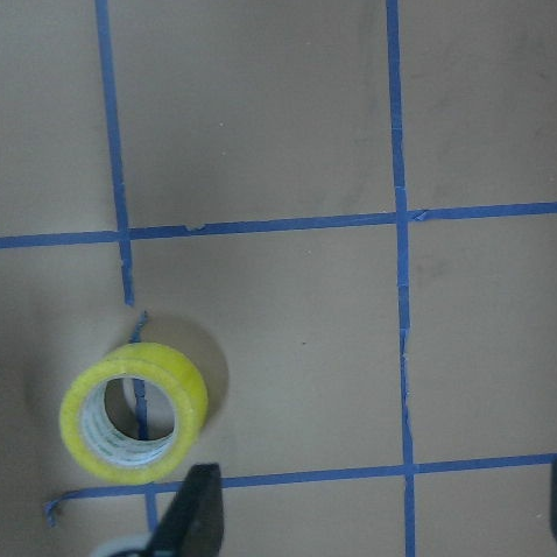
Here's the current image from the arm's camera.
- end effector to the tape at (119, 458) axial (cm): 28.6
- required lateral move for the tape at (119, 458): left
